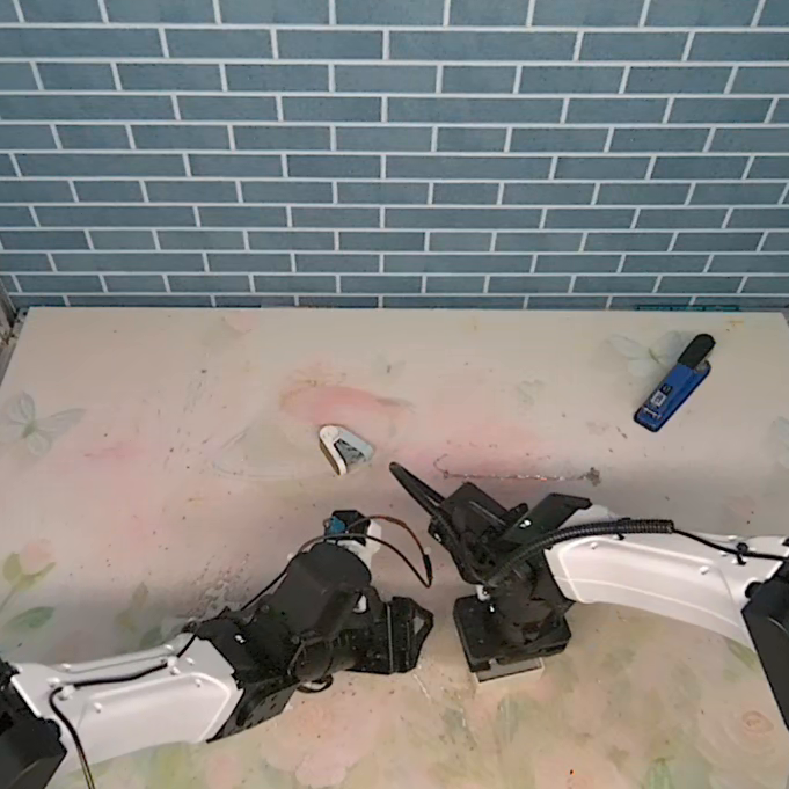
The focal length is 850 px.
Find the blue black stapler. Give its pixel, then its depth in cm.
(664, 402), 110.3 cm
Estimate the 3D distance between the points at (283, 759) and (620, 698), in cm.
35.2
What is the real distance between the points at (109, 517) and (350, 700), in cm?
36.5
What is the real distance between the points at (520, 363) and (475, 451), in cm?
16.5
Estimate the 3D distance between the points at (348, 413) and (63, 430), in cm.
37.0
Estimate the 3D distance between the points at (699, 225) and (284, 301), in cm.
59.2
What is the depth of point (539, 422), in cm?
112.7
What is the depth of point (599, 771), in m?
0.843
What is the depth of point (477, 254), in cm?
119.0
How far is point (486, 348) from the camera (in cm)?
121.0
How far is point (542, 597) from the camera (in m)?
0.678
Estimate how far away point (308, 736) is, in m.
0.860
